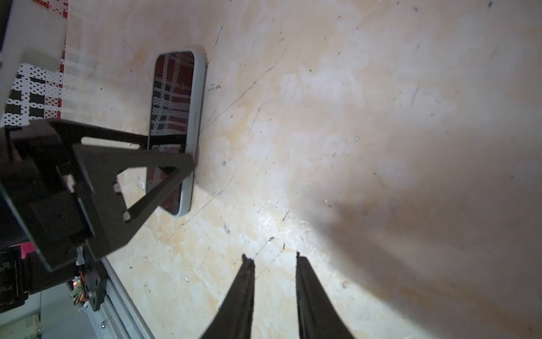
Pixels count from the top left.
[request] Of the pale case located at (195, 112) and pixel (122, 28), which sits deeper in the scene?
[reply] pixel (122, 28)
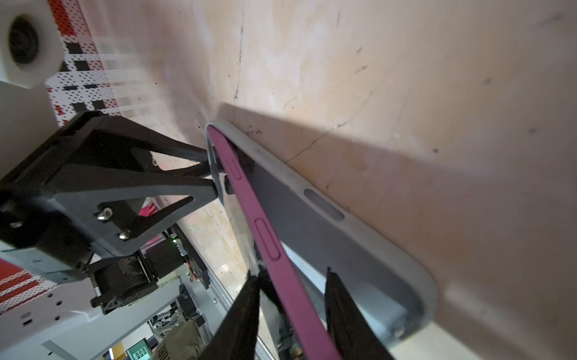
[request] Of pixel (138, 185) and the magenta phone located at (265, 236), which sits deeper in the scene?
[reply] pixel (138, 185)
